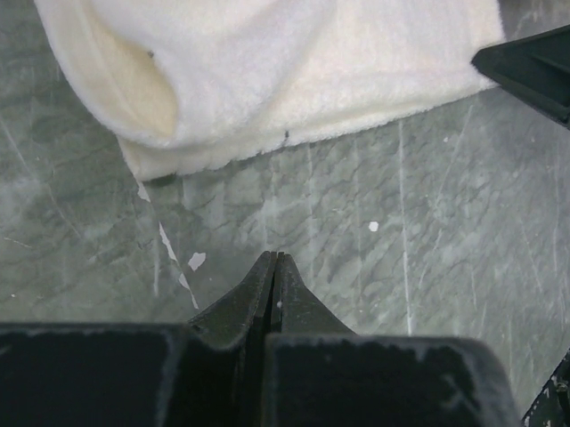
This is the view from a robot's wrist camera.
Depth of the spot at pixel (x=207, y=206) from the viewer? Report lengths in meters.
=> 0.18 meters
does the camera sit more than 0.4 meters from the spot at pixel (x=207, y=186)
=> nope
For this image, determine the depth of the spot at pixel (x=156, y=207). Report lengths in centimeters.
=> 17 centimeters
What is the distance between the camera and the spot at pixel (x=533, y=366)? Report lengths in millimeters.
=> 334 millimeters
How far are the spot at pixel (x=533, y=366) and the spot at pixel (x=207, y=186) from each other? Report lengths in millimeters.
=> 336 millimeters
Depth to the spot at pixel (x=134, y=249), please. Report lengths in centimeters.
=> 16 centimeters
